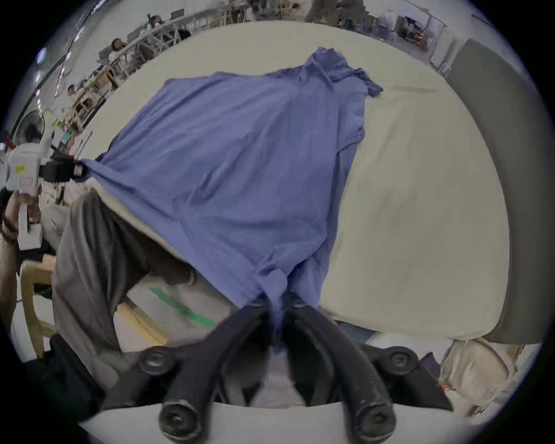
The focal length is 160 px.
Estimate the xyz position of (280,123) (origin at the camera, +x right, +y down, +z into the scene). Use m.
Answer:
(0.003, -0.105, 0.156)

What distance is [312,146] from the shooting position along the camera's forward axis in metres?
0.161

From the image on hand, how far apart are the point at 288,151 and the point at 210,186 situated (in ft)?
0.381

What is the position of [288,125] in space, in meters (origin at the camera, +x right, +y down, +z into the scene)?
(0.012, -0.105, 0.158)

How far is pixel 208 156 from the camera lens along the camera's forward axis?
207 millimetres

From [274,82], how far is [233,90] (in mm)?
72

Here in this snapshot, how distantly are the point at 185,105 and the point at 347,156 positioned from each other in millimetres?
296

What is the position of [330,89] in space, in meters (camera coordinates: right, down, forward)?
(0.097, -0.241, 0.224)

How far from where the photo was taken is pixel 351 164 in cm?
21.2

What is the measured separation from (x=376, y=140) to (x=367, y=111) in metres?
0.076

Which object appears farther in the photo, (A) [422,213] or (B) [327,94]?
(B) [327,94]

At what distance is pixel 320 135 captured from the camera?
178 millimetres

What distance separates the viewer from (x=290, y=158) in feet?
0.503

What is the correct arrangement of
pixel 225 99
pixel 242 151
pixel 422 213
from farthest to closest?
pixel 225 99, pixel 422 213, pixel 242 151

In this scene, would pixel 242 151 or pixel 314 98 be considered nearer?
pixel 242 151

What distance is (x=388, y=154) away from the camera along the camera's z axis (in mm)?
208

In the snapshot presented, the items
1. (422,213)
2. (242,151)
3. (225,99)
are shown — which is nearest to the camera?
(242,151)

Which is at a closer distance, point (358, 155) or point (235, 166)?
point (235, 166)

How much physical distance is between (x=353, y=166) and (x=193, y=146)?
0.240 meters

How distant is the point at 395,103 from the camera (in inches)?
9.65

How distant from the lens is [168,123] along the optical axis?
8.52 inches

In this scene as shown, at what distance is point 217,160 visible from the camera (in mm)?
187
